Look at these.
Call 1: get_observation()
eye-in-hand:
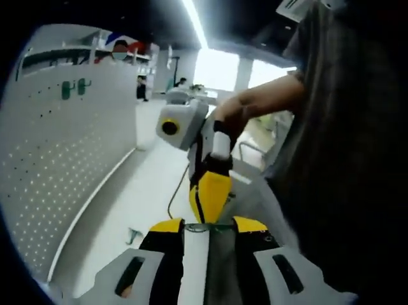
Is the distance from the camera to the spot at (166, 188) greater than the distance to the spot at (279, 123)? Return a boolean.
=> false
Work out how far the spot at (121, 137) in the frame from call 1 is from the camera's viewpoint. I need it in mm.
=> approximately 447 millimetres
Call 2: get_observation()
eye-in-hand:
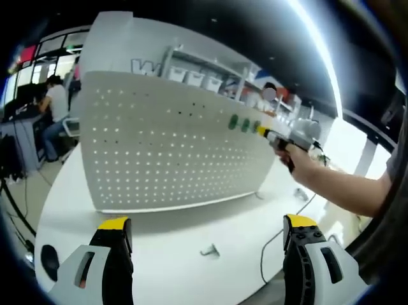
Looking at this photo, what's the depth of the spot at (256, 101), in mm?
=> approximately 1751 millimetres
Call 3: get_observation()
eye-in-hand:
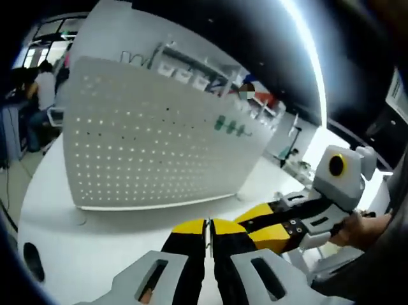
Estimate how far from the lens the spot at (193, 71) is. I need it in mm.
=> approximately 2457 millimetres
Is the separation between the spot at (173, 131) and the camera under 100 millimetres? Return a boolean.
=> false
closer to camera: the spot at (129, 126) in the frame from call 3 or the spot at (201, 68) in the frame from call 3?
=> the spot at (129, 126) in the frame from call 3
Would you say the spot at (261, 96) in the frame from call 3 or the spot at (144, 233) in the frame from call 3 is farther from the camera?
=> the spot at (261, 96) in the frame from call 3
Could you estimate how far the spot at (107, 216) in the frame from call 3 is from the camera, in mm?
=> approximately 275 millimetres
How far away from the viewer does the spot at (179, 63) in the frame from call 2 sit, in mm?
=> approximately 2147 millimetres
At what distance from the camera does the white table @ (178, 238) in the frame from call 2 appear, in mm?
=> approximately 323 millimetres
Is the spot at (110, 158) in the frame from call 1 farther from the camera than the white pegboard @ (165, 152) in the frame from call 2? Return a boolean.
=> true
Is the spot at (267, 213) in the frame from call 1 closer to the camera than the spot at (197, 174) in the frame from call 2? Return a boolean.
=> true
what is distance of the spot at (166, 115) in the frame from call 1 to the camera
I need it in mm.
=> approximately 174 millimetres
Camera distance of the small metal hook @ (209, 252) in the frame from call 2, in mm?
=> approximately 305 millimetres
